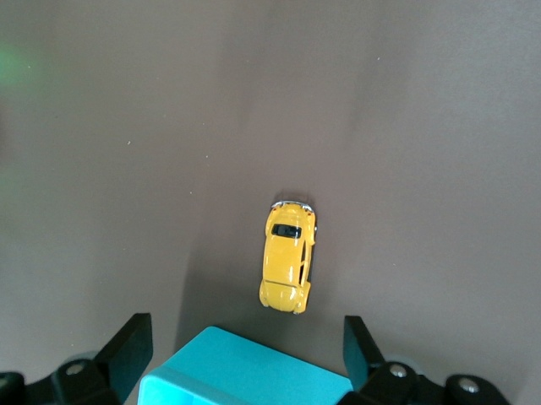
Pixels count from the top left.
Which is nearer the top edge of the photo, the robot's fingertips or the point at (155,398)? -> the robot's fingertips
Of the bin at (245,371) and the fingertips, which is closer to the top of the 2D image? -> the fingertips
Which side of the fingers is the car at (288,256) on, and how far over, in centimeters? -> 2.6 cm to the right
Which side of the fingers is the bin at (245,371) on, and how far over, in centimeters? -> 1.3 cm to the left
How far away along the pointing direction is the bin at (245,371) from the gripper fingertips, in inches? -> 4.7 in
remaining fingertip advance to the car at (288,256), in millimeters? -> 125 mm
